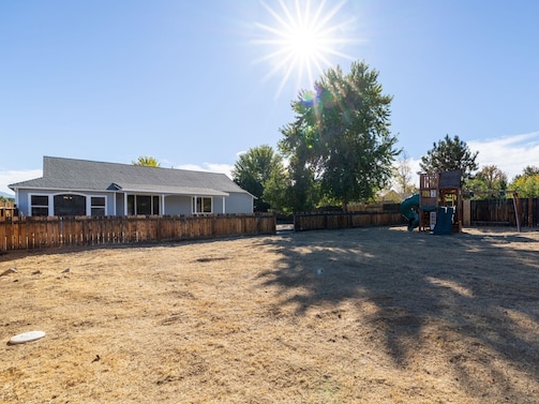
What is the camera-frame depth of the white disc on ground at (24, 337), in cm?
326.4
